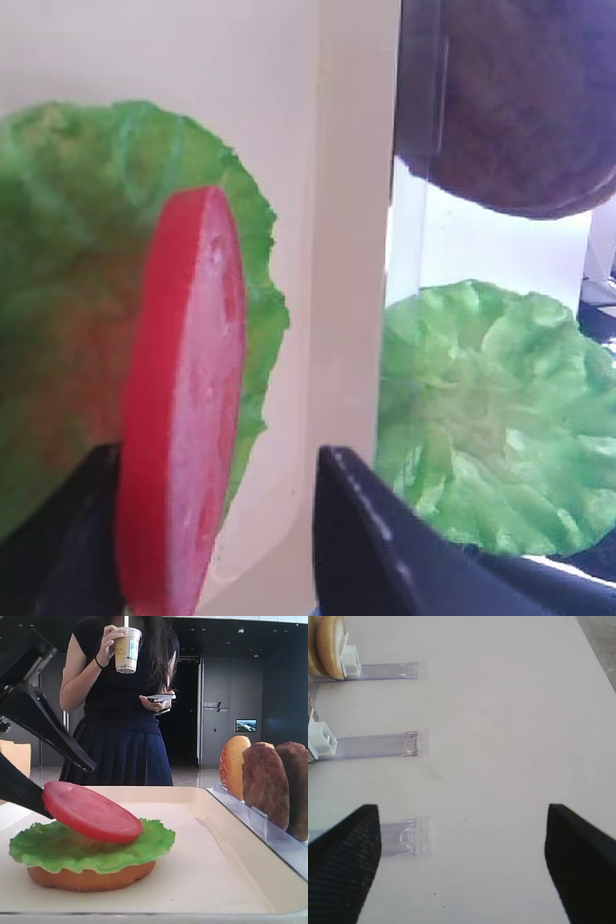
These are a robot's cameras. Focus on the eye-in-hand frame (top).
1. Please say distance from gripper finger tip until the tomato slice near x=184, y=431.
0.9 inches.
